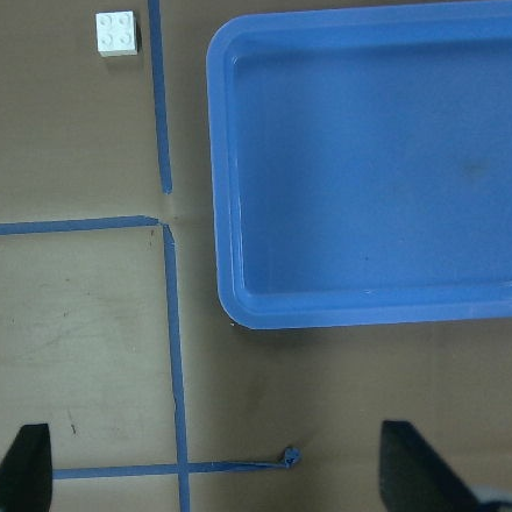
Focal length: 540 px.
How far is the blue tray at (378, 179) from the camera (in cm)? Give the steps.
Physical span ≈ 26.6 cm
Edge pixels: (374, 7), (391, 322)
Apparent span = √((391 - 374)² + (322 - 7)²) = 315 px
Depth = focal length × physical span / apparent span = 540 × 26.6 / 315 = 45.6 cm
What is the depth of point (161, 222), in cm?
50.2
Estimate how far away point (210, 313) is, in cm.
50.6
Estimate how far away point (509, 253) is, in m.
0.489
